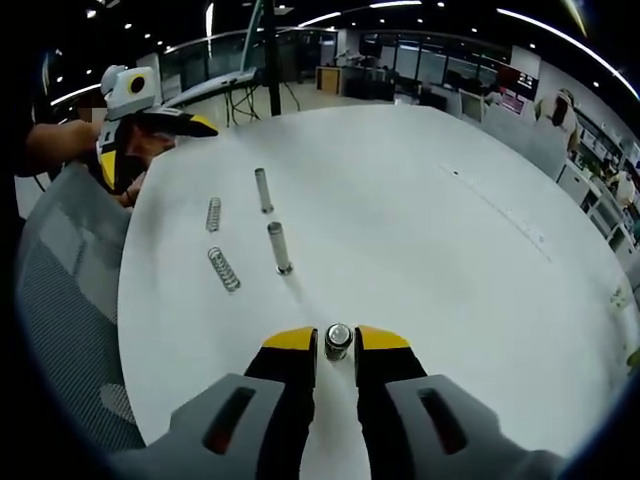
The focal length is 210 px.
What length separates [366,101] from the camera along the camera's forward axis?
377.4 cm

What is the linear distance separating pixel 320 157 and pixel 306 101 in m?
4.082

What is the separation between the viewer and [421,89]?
3527mm

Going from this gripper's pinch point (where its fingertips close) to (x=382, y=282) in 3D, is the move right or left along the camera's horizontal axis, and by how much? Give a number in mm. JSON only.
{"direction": "right", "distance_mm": 46}

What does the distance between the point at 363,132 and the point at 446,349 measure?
0.472 meters

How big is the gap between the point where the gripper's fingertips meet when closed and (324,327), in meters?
0.038

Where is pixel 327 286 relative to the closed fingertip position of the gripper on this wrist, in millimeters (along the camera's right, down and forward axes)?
(-5, -16, 62)

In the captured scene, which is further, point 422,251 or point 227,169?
point 227,169

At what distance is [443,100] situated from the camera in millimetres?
3210

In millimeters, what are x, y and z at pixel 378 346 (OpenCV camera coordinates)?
(22, 50, 83)

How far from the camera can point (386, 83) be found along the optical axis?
3884 mm

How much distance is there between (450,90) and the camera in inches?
117.98

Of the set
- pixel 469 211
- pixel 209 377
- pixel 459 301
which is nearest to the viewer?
pixel 209 377

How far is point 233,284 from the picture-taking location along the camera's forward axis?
0.598 feet

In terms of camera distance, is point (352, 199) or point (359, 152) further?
point (359, 152)

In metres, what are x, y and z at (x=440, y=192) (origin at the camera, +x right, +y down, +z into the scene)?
(0.177, -0.069, 0.298)

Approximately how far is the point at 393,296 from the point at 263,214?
0.177 metres

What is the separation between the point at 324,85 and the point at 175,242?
17.109 ft

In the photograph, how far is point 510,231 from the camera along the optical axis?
0.794 feet

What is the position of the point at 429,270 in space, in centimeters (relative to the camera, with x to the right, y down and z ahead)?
(10.4, 3.6, 19.9)

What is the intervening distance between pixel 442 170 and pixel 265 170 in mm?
324

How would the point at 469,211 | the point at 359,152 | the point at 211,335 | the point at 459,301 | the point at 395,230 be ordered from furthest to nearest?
1. the point at 359,152
2. the point at 469,211
3. the point at 395,230
4. the point at 459,301
5. the point at 211,335

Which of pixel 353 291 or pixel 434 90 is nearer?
pixel 353 291

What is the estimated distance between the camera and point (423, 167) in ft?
1.151

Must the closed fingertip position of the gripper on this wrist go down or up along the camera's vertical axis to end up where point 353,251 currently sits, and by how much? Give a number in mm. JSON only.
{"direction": "up", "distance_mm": 46}

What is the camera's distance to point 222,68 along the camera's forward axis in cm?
336.8

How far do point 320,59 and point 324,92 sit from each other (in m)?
1.103
